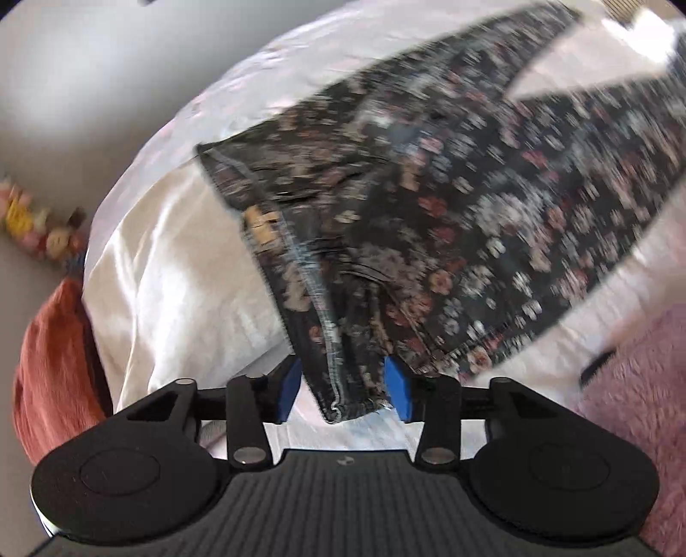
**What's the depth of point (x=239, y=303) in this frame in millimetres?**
About 237 mm.

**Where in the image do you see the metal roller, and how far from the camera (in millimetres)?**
I'd need a view that shows the metal roller, and this one doesn't.

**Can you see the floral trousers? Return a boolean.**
True

